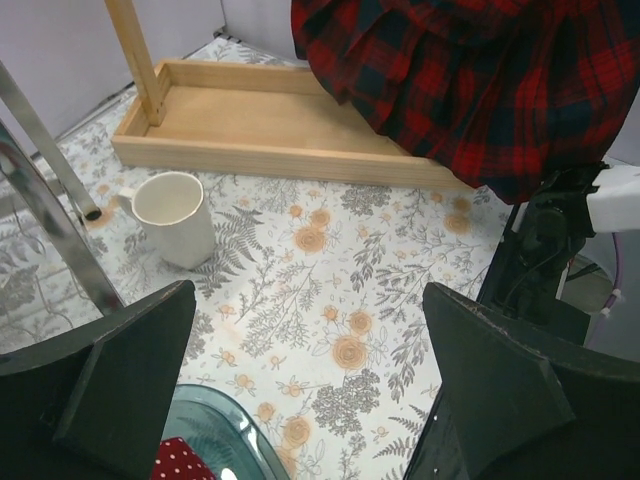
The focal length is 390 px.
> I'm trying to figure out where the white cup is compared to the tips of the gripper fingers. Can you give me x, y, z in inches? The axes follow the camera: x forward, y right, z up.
(13.1, -6.9, 2.6)
